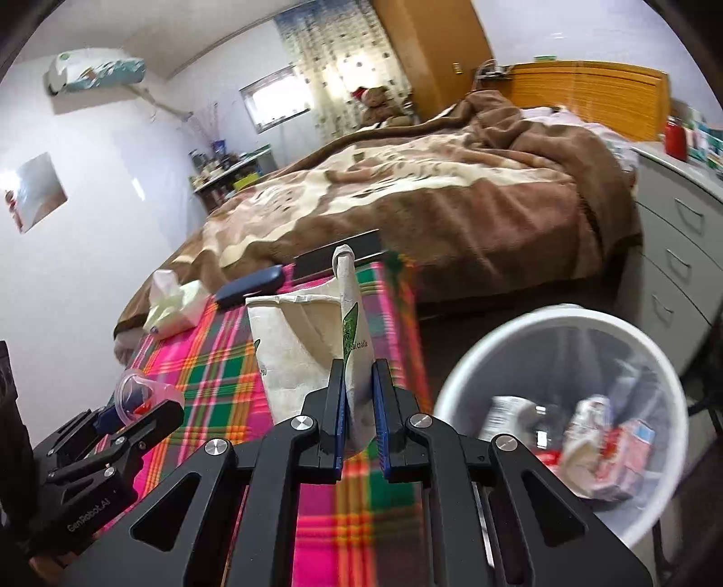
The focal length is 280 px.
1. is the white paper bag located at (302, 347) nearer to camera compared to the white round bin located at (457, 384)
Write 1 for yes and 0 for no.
1
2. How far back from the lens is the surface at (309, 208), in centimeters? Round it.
About 87 centimeters
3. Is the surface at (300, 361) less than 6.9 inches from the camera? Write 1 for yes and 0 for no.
1
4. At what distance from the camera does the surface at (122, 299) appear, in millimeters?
About 1265 millimeters
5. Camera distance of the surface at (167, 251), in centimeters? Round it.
About 172 centimeters
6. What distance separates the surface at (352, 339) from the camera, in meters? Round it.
About 0.11 meters
